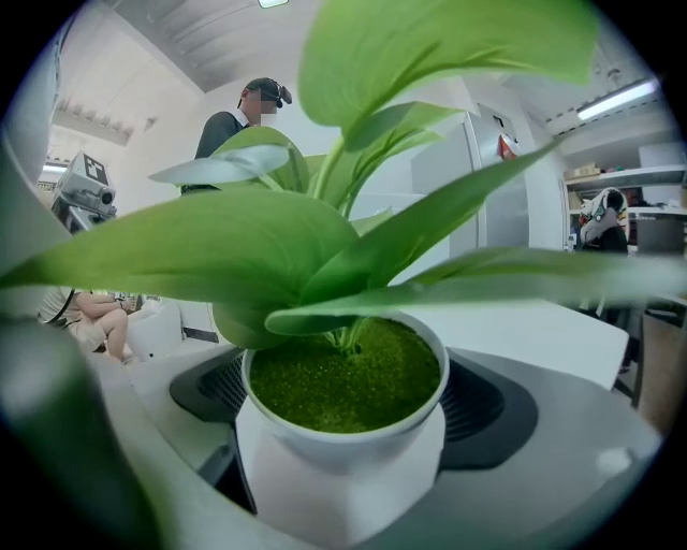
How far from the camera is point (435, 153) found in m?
0.716

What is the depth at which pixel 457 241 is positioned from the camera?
651 mm

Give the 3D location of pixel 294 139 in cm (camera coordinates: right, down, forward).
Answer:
(-36.3, -103.7, 100.9)

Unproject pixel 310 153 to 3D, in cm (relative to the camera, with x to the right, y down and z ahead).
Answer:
(-23.1, -89.4, 102.5)

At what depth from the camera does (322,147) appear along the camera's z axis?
1020mm

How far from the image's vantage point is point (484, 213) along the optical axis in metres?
0.508

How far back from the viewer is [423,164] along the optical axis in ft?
2.761

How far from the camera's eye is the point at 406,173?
103.3cm

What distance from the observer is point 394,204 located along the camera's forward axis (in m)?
0.377

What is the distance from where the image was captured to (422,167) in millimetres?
857

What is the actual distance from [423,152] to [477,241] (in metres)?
0.691

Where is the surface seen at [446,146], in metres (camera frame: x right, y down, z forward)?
(0.533, -0.660, 0.626)

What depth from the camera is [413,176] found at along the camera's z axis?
0.969 m
